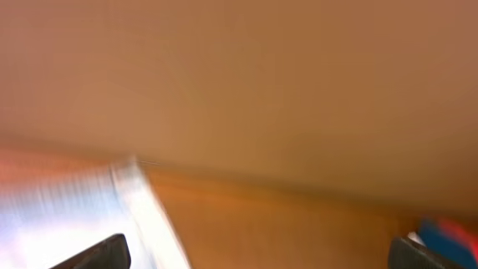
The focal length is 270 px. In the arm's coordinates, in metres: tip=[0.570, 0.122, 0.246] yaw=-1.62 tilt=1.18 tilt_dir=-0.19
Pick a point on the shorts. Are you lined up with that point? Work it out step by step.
Shorts: at (58, 208)
Going straight down, the gripper lands: below the picture
Error right in the picture ≈ -0.165 m
Error up in the picture ≈ 0.114 m
Picture right, in the arm's axes = (cos(yaw), sin(yaw)) = (cos(-1.62), sin(-1.62)) = (-0.049, -0.999)
Picture up, in the arm's axes = (-sin(yaw), cos(yaw)) = (0.999, -0.049)
Move = error right × picture right + error up × picture up = -0.165 × (-0.049, -0.999) + 0.114 × (0.999, -0.049) = (0.122, 0.159) m
Goal = tip + move = (0.570, 0.122) + (0.122, 0.159) = (0.692, 0.281) m
Length of the move = √(0.122² + 0.159²) = 0.200 m
Lined up (within 0.02 m)? 0.200 ≥ 0.02, so no
